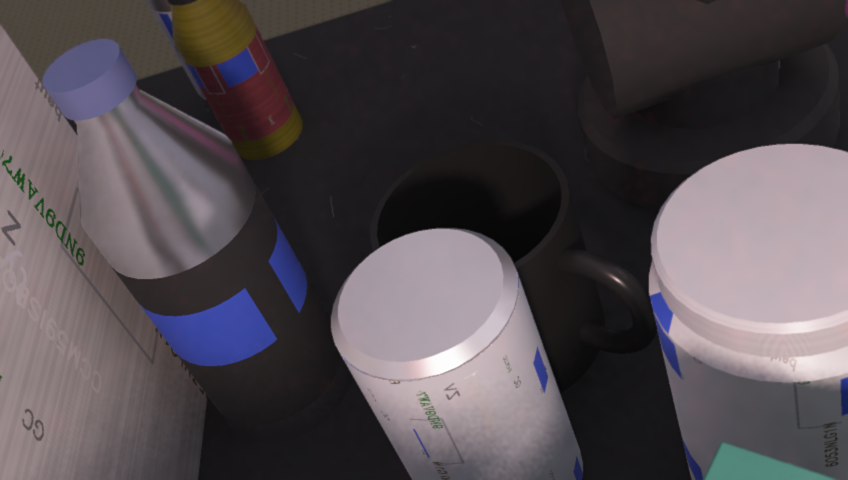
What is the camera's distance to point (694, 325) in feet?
1.008

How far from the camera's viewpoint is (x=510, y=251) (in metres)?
0.507

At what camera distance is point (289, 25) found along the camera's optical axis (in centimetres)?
227.0

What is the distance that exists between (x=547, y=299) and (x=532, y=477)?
73 millimetres

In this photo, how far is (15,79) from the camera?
415 millimetres

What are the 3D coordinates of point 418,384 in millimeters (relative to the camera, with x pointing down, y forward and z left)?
(46, 337, 2)

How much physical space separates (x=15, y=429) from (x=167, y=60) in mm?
2062

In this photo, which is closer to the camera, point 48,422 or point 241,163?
point 48,422

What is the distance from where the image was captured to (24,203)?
1.306 ft

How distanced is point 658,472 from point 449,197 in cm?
15.0

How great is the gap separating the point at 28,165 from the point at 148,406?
116 millimetres

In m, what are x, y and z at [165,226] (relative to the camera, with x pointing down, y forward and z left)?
(-0.005, 0.393, 0.096)

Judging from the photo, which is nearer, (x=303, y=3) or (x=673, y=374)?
(x=673, y=374)

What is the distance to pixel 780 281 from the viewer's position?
298 mm

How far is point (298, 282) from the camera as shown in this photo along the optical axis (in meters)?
0.455

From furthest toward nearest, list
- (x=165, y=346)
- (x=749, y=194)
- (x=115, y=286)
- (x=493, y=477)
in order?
1. (x=165, y=346)
2. (x=115, y=286)
3. (x=493, y=477)
4. (x=749, y=194)

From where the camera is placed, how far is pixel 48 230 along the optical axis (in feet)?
1.347
